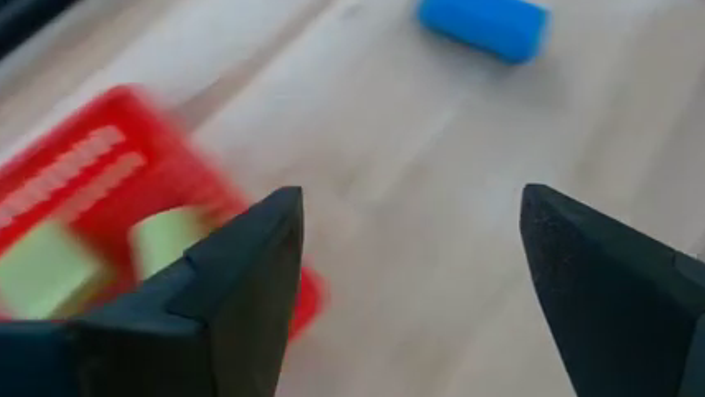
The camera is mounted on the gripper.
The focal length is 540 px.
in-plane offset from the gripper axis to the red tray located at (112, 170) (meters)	0.12 left, then 0.04 down
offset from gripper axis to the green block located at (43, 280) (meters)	0.13 left, then 0.07 down
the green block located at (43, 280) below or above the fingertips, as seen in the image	below
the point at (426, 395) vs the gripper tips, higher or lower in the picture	lower
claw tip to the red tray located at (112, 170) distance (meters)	0.17
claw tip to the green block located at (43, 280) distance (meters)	0.16
